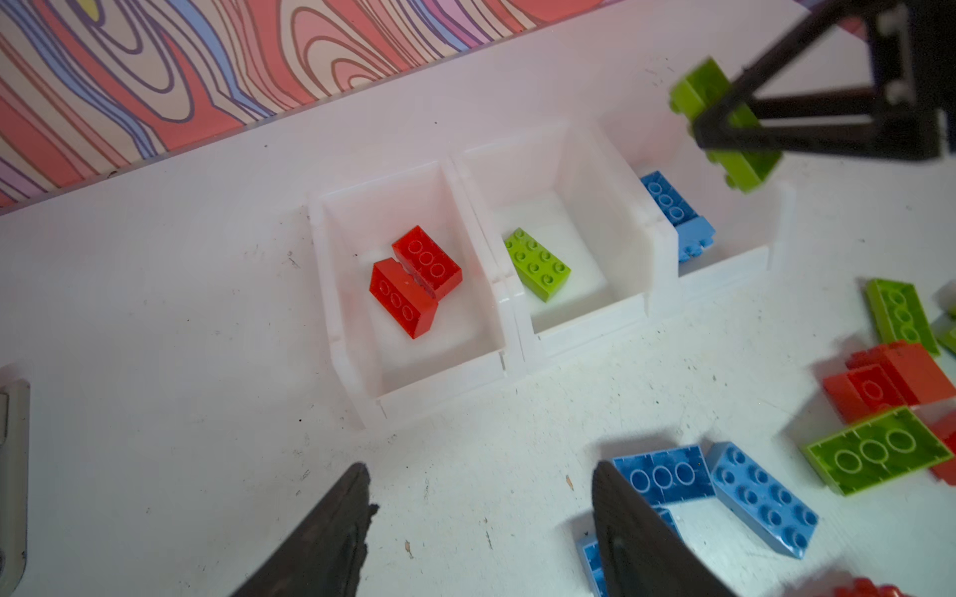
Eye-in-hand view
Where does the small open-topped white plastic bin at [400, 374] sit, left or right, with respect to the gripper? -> The answer is left.
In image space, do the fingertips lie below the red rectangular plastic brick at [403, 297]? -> Yes.
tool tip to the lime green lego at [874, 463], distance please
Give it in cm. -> I'd put it at 30.5 centimeters.
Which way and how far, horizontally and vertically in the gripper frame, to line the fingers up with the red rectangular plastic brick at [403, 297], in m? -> It's 0.062 meters left and 0.042 meters down.
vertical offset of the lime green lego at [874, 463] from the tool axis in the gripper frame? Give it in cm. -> Shift 11.2 centimeters down.
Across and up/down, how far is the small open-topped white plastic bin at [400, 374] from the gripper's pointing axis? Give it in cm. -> It's 6.6 centimeters left and 9.8 centimeters down.
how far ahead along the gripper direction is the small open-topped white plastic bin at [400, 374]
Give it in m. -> Estimated 0.165 meters.
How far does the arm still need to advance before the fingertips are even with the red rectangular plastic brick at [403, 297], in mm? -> Approximately 190 millimeters.
